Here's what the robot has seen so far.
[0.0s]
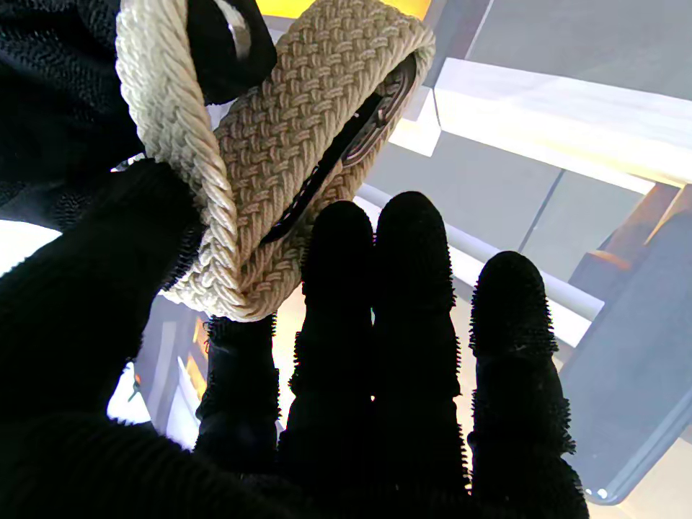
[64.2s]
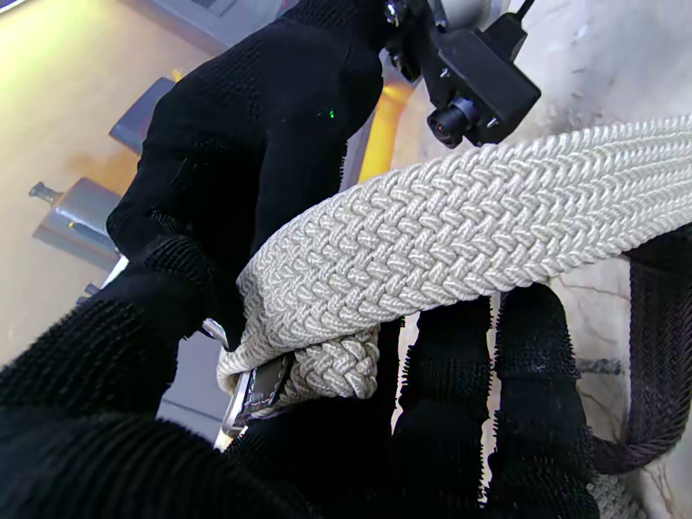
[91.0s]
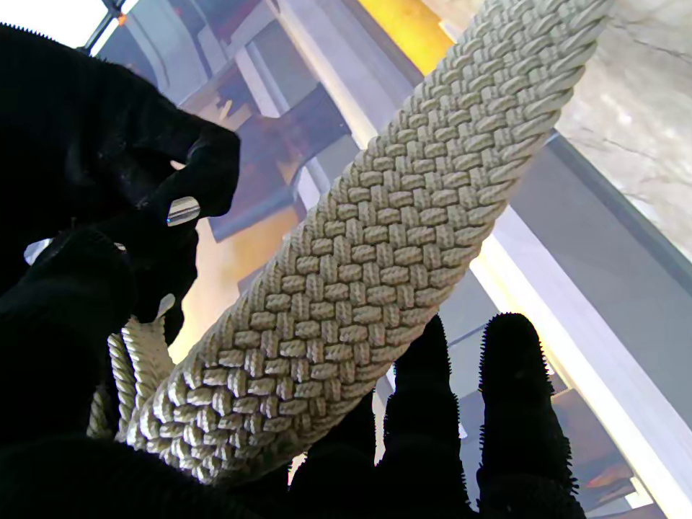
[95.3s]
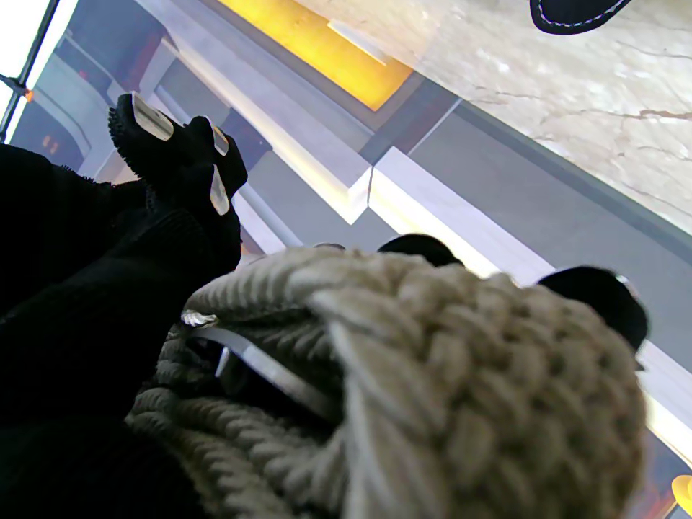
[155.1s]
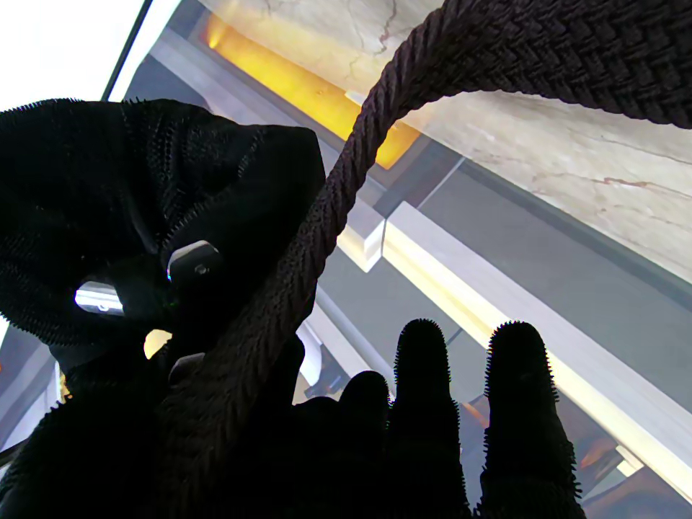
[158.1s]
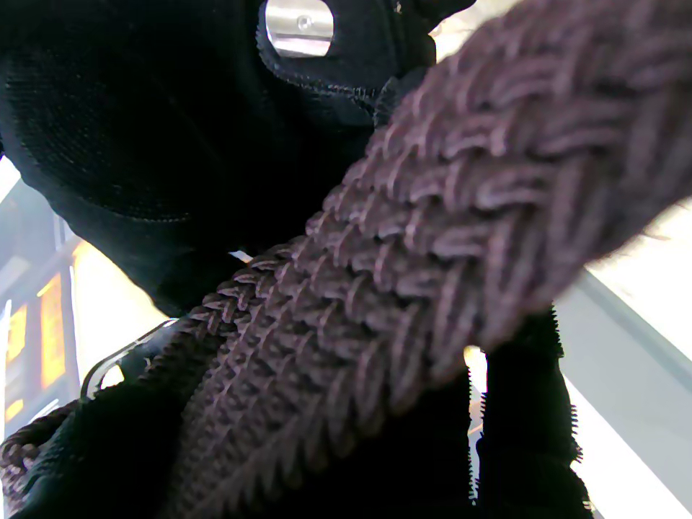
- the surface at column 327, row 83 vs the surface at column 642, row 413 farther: surface at column 642, row 413
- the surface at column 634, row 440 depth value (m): 0.327
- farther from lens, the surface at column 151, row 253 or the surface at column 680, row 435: surface at column 680, row 435
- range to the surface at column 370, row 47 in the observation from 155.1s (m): 0.336
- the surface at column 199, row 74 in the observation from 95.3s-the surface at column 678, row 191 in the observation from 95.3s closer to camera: surface at column 678, row 191 in the observation from 95.3s
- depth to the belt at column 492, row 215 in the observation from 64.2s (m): 0.083
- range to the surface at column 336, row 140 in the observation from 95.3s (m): 0.498
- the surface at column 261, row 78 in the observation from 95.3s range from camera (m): 0.583
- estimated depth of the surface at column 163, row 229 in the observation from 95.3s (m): 0.087
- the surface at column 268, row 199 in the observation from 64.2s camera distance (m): 0.124
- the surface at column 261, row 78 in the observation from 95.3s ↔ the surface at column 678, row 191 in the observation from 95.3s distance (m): 0.515
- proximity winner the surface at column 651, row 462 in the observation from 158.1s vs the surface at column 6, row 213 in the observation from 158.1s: surface at column 651, row 462 in the observation from 158.1s
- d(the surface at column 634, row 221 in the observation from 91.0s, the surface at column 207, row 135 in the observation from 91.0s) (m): 0.394
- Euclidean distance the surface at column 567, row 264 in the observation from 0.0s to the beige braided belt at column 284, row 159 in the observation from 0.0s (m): 0.317
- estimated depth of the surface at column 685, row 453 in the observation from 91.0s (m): 0.307
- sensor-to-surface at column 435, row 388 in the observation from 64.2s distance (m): 0.102
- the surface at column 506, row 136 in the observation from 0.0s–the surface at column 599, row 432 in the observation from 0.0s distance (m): 0.271
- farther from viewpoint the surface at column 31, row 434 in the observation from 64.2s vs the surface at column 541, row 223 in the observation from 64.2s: surface at column 541, row 223 in the observation from 64.2s
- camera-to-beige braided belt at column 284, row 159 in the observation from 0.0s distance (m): 0.107
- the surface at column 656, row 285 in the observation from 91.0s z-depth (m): 0.355
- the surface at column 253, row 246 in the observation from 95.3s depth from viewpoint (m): 0.512
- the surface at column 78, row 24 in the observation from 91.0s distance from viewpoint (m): 0.862
